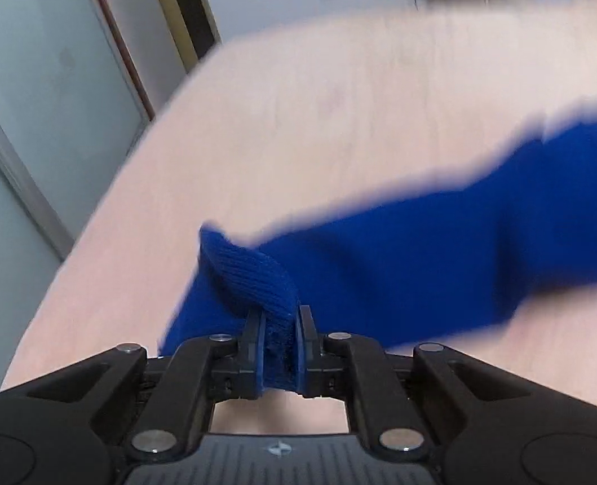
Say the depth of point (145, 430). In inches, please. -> It's roughly 2.5 inches from the lens.
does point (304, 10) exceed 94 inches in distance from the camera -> no
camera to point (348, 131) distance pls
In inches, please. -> Point (348, 131) sits about 14.5 inches away.
